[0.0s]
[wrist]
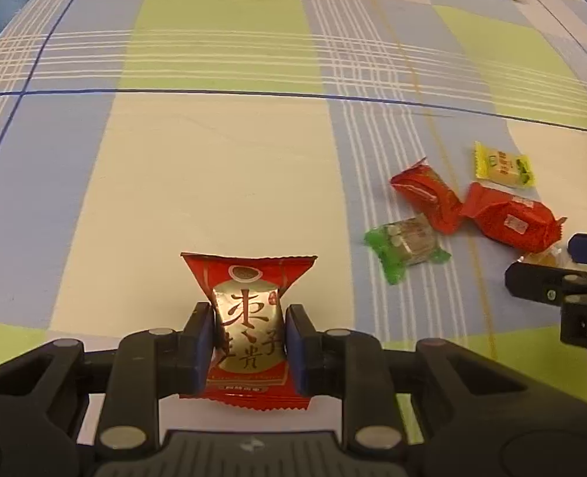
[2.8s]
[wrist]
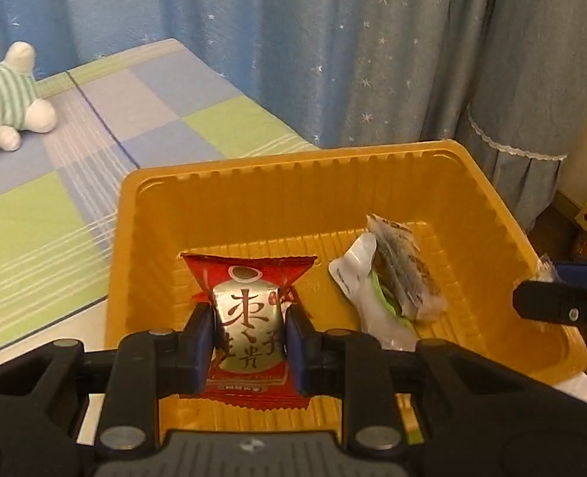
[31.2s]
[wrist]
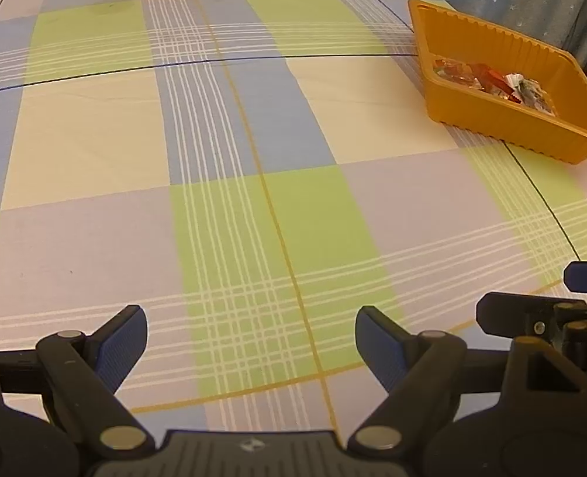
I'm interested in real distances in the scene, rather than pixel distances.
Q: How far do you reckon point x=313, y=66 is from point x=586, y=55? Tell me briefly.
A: Close to 1263 mm.
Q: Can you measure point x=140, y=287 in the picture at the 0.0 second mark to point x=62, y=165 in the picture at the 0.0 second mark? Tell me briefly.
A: roughly 101 mm
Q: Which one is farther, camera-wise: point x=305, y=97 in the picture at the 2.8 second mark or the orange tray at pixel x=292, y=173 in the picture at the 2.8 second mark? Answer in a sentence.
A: My answer is point x=305, y=97 in the picture at the 2.8 second mark.
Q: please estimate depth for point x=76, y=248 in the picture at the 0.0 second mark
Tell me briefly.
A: Maybe 211 mm.
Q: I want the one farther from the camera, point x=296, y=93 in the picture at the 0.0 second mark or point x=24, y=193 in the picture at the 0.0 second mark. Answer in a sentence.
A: Point x=296, y=93 in the picture at the 0.0 second mark is farther.
